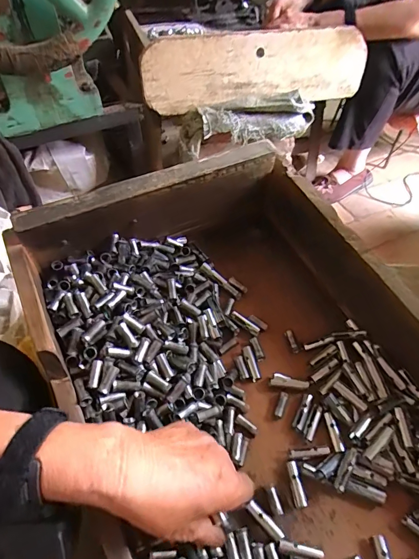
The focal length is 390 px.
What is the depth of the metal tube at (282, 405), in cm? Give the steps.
Edge pixels: (285, 392), (277, 419)
Physical span ≈ 2.8 cm
Apparent span = √((285 - 277)² + (419 - 392)²) = 28 px
Distance from the camera = focal length × physical span / apparent span = 390 × 2.8 / 28 = 39.0 cm
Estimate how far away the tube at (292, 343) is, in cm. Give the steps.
Edge pixels: (287, 330), (297, 353)
Physical span ≈ 2.8 cm
Apparent span = √((297 - 287)² + (353 - 330)²) = 25 px
Distance from the camera = focal length × physical span / apparent span = 390 × 2.8 / 25 = 43.7 cm
